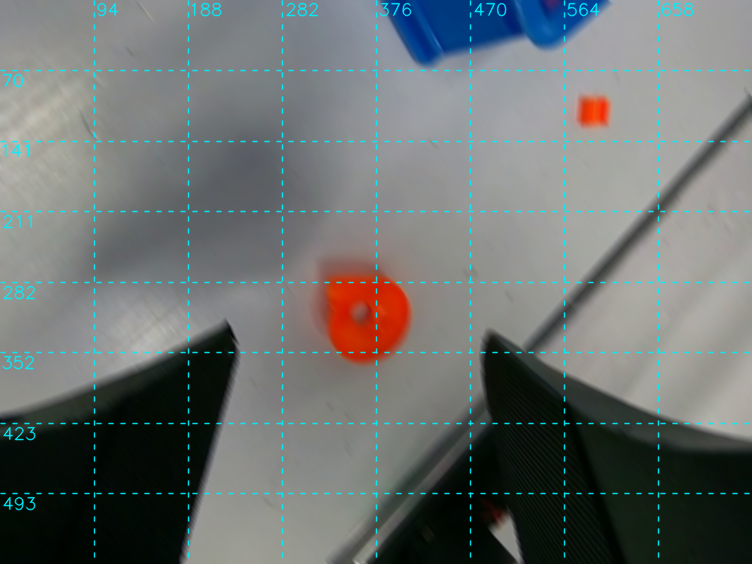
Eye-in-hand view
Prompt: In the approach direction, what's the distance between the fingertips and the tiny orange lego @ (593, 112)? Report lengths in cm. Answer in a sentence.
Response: I'd say 19.5 cm.

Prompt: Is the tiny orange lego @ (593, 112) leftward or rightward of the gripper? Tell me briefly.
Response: My answer: right.

